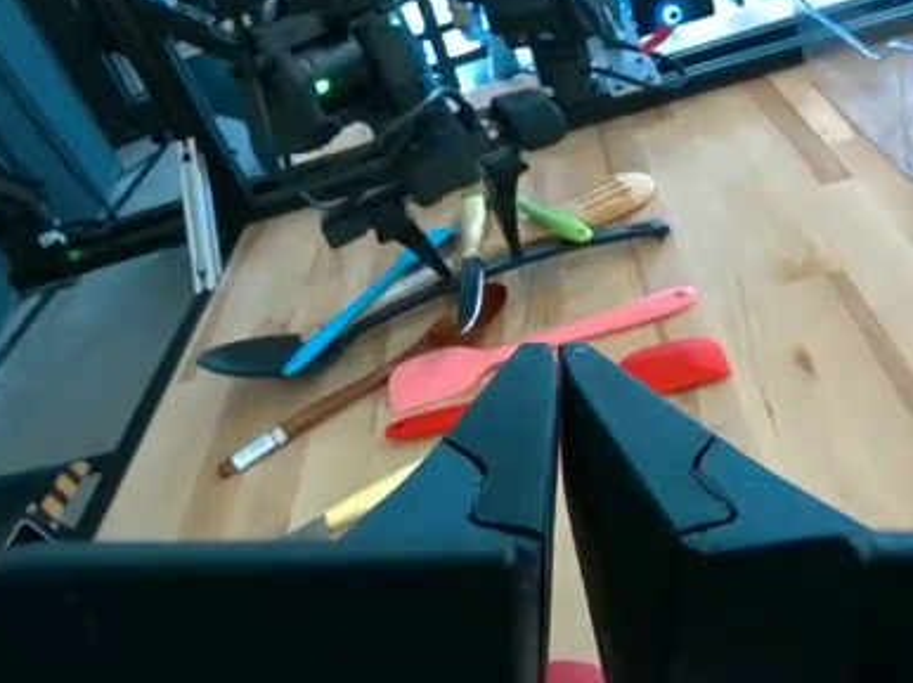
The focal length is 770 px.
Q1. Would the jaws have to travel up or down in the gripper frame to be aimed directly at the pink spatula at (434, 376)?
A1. Down.

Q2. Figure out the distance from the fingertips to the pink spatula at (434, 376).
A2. 40.2 centimetres.

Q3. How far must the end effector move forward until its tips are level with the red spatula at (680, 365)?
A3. 29.9 centimetres.

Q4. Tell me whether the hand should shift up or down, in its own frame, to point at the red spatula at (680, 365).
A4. Down.

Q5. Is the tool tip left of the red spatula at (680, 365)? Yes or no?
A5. Yes.

